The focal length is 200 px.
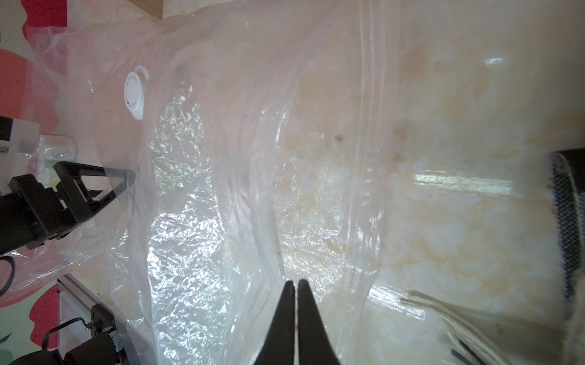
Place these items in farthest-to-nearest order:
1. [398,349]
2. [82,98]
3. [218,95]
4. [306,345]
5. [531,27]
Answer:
[82,98], [218,95], [398,349], [531,27], [306,345]

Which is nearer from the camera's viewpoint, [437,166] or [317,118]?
[437,166]

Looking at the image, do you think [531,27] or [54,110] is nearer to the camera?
[531,27]

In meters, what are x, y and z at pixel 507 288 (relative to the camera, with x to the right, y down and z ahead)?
(0.152, 0.073, 0.144)

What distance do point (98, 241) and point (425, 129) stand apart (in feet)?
1.943

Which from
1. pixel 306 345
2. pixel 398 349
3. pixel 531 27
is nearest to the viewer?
pixel 306 345

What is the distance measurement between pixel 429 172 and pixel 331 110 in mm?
97

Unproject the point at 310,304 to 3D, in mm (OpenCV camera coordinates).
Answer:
(7, 48, 82)

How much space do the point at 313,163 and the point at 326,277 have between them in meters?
0.107

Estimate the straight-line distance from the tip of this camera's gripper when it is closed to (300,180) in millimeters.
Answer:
126

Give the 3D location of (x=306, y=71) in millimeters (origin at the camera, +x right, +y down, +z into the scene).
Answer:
(13, -99, 203)

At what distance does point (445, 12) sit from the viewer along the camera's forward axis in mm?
153

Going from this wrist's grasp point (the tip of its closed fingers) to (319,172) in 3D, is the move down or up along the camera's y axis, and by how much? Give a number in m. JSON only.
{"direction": "up", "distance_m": 0.056}

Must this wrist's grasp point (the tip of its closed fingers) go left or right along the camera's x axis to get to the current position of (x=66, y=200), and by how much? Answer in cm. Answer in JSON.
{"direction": "left", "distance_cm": 30.3}

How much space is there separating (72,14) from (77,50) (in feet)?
0.252

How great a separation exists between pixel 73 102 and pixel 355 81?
594mm

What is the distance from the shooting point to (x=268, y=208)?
23.0cm

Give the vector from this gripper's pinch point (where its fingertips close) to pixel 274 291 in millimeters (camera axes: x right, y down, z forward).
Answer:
(-21, 69, 136)

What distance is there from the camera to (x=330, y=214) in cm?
19.9

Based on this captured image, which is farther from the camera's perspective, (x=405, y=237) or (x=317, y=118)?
(x=317, y=118)

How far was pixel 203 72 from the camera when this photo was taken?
264mm

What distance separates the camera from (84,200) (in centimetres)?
27.9

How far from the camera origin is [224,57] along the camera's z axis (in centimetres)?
24.8

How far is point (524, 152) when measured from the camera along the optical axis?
0.138 meters

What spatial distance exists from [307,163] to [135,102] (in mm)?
319

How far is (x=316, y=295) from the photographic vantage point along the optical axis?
210 mm

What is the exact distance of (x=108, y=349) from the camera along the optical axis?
0.364 metres
